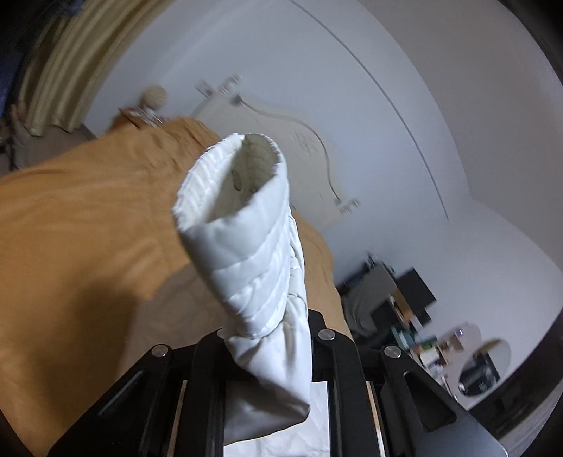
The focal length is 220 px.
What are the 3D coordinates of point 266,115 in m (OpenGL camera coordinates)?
(-0.080, 0.912, -1.468)

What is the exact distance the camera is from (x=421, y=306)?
1.654 m

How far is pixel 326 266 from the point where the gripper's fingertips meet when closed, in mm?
1497

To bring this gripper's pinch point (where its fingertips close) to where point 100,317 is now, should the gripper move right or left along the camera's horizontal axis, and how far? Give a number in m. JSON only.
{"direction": "left", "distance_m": 0.310}

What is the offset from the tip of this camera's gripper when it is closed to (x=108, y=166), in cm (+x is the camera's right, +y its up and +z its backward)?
(-51.5, 24.7, -36.2)

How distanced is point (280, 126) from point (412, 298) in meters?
1.940

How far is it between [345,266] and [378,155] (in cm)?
120.0

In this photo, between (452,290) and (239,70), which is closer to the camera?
(239,70)

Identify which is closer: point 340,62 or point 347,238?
point 340,62

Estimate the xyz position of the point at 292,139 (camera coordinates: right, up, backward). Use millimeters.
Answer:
(119, 744, -1571)

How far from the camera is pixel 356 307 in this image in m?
1.864

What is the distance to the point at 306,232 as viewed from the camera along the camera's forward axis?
1.614 meters

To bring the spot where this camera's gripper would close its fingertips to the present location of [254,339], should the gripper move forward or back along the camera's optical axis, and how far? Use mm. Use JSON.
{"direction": "back", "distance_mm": 63}

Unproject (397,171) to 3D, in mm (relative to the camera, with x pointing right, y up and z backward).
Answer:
(1138, 617, -1782)

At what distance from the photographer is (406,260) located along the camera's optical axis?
7.328ft

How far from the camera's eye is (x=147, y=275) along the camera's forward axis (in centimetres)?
42.9

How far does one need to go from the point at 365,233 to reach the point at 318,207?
0.606 m

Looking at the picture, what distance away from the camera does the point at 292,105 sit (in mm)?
1448

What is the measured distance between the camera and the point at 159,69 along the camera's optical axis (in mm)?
1162

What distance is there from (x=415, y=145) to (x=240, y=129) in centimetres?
161.0

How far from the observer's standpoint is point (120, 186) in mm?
507

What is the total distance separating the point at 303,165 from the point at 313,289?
3.290ft

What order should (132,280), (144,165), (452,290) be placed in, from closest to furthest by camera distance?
(132,280), (144,165), (452,290)

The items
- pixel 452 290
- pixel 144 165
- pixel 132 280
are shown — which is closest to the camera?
pixel 132 280

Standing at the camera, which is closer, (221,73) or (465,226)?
(221,73)

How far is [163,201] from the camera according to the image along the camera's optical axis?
2.112 feet

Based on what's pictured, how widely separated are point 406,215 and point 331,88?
1.479 meters
